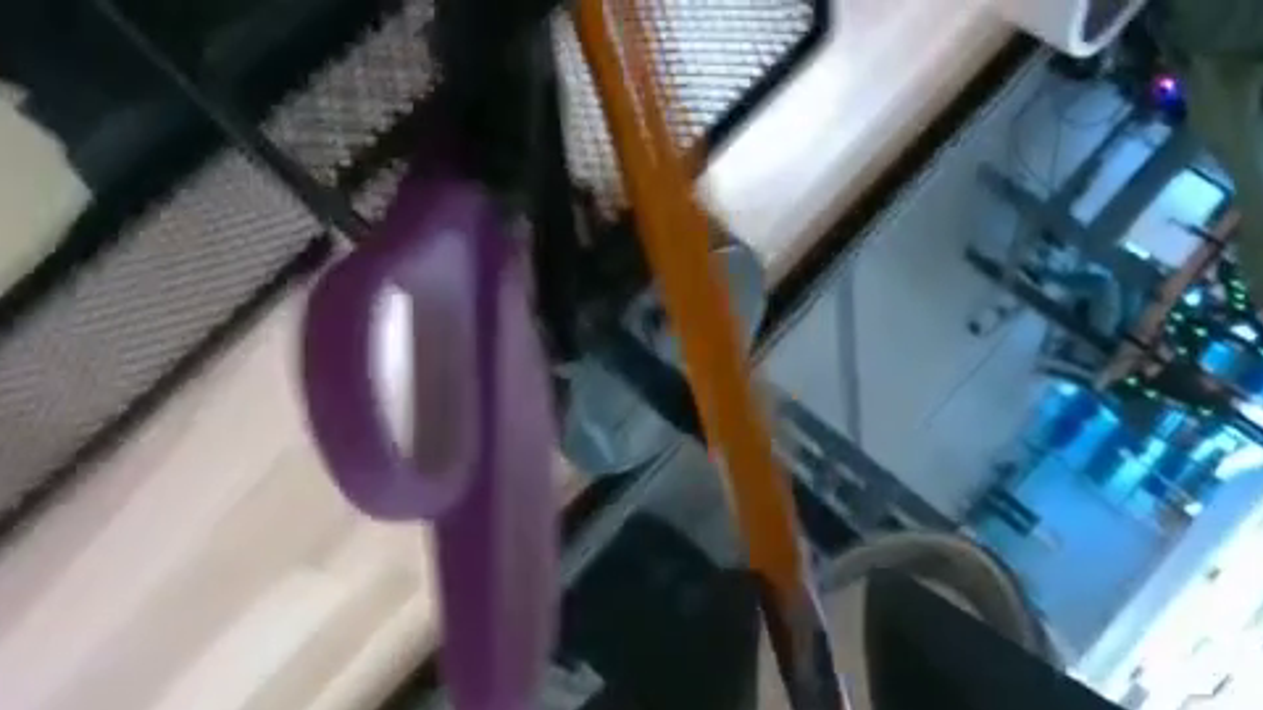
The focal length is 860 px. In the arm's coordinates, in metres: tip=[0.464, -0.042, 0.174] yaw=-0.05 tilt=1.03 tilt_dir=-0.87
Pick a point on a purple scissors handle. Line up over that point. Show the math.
Purple scissors handle: at (438, 482)
Where the gripper would land: (121, 45)
Gap right in the picture: about -0.020 m, after correcting for the viewing angle (in raw pixels, the point is right of the landing spot)
Gap up in the picture: about -0.003 m
Picture right, in the arm's axes = (cos(yaw), sin(yaw)) = (cos(-0.05), sin(-0.05)) = (0.999, -0.050)
Picture up, in the arm's axes = (-sin(yaw), cos(yaw)) = (0.050, 0.999)
Move = gap right * picture right + gap up * picture up = -0.020 * (0.999, -0.050) + (-0.003) * (0.050, 0.999) = (-0.020, -0.002) m
Goal = tip + move = (0.464, -0.042) + (-0.020, -0.002) = (0.444, -0.044) m
Distance to move = sqrt((-0.020)^2 + (-0.002)^2) = 0.02010 m
Lined up before the move (within 0.02 m)? 0.02010 >= 0.02, so no
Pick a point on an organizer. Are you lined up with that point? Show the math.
Organizer: at (180, 259)
Where the gripper would land: (121, 45)
Gap right in the picture: about -0.015 m, after correcting for the viewing angle (in raw pixels, the point is right of the landing spot)
Gap up in the picture: about -0.051 m
Picture right, in the arm's axes = (cos(yaw), sin(yaw)) = (cos(-0.05), sin(-0.05)) = (0.999, -0.050)
Picture up, in the arm's axes = (-sin(yaw), cos(yaw)) = (0.050, 0.999)
Move = gap right * picture right + gap up * picture up = -0.015 * (0.999, -0.050) + (-0.051) * (0.050, 0.999) = (-0.018, -0.050) m
Goal = tip + move = (0.464, -0.042) + (-0.018, -0.050) = (0.446, -0.092) m
Distance to move = sqrt((-0.018)^2 + (-0.050)^2) = 0.053 m
Lined up (within 0.02 m)? 0.053 >= 0.02, so no
